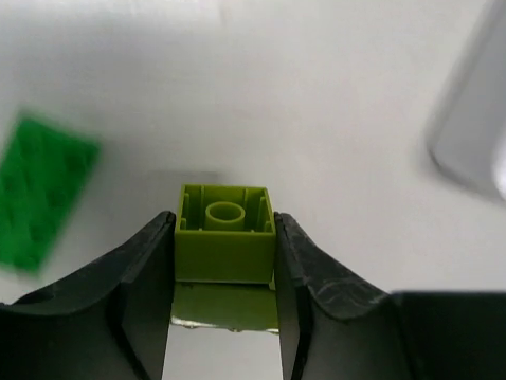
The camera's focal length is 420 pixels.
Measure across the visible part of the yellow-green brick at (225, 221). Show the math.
Physical span: about 3.4 cm
Edge pixels: (224, 282), (226, 186)
Span in the image = sqrt((226 - 224)^2 + (282 - 186)^2) = 96 px
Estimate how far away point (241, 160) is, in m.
0.18
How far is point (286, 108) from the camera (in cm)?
17.8
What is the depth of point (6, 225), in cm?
15.6
